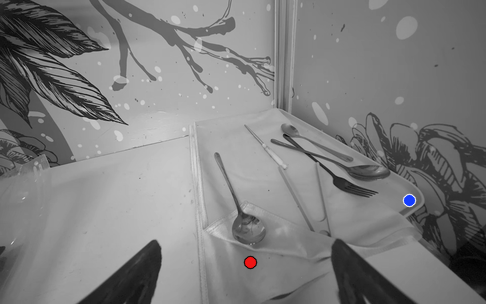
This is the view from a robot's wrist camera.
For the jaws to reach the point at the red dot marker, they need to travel 1 cm right, 10 cm down and 5 cm forward.
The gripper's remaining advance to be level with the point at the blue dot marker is 13 cm.
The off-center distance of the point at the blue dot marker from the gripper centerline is 24 cm right.
